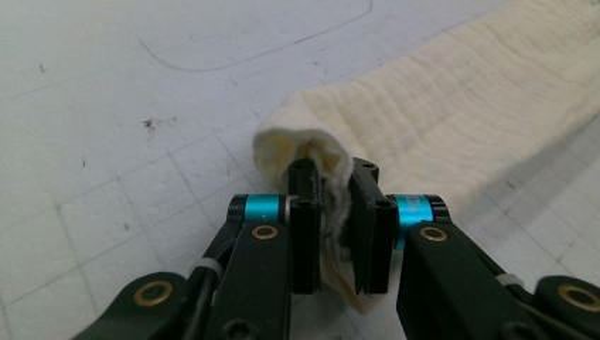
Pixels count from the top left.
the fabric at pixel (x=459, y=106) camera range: 0.152 m.
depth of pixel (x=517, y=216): 0.126 m.
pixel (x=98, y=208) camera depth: 0.105 m.
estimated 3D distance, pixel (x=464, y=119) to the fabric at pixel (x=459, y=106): 0.010 m.
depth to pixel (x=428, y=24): 0.194 m.
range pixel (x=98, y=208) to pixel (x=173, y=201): 0.025 m.
